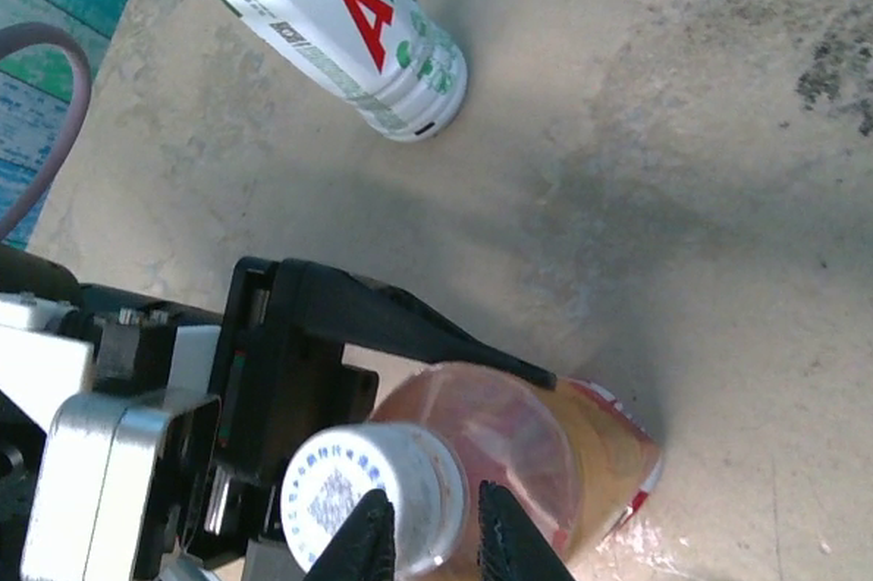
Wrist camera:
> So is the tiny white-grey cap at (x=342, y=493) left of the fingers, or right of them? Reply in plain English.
In this image, the tiny white-grey cap at (x=342, y=493) sits on the gripper's left.
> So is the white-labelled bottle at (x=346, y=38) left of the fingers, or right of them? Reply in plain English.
In this image, the white-labelled bottle at (x=346, y=38) sits on the gripper's left.
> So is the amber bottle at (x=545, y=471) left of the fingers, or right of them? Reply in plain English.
In this image, the amber bottle at (x=545, y=471) sits on the gripper's right.
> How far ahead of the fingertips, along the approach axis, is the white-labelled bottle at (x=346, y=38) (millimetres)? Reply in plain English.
Moving straight along its axis, the tool tip reaches the level of the white-labelled bottle at (x=346, y=38) after 219 millimetres.
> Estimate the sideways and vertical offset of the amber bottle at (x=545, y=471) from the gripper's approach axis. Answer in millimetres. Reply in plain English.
In the tool frame, pointing the fingers straight at the amber bottle at (x=545, y=471) calls for a shift of 26 millimetres right and 22 millimetres down.
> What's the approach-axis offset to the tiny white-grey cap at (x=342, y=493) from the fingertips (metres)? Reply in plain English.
Only counting the approach direction, the tiny white-grey cap at (x=342, y=493) is forward of the fingertip plane by 0.010 metres.
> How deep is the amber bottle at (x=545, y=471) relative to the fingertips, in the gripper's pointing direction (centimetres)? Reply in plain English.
Moving straight along its axis, the tool tip reaches the level of the amber bottle at (x=545, y=471) after 3.6 centimetres.
